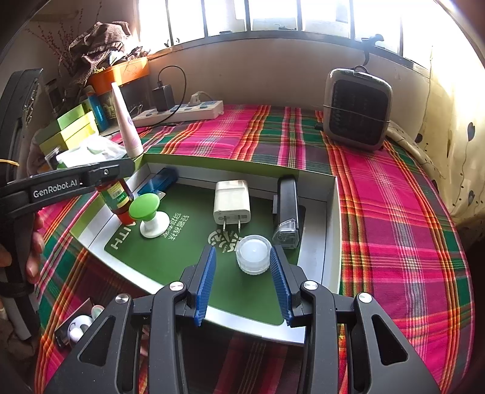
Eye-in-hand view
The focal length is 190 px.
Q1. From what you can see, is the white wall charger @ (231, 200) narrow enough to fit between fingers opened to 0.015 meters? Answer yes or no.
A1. No.

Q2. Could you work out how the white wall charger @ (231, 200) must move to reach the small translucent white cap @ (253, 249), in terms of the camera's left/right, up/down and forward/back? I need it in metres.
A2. 0.018 meters to the right, then 0.037 meters down, then 0.033 meters back.

